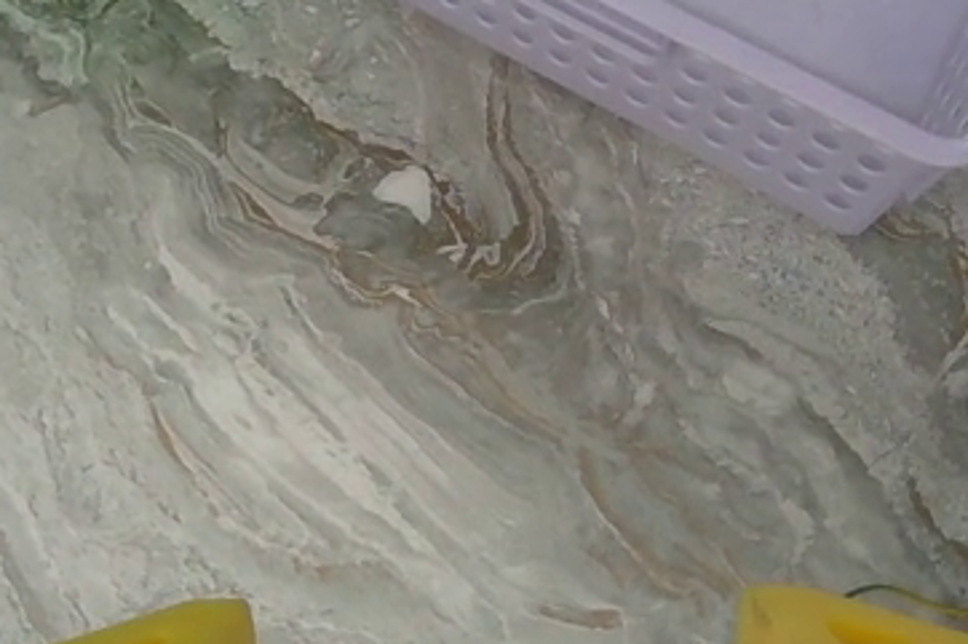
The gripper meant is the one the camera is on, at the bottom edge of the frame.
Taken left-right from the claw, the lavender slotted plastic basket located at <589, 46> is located 3.4 cm right.
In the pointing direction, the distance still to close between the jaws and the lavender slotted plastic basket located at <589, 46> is 26.5 cm.
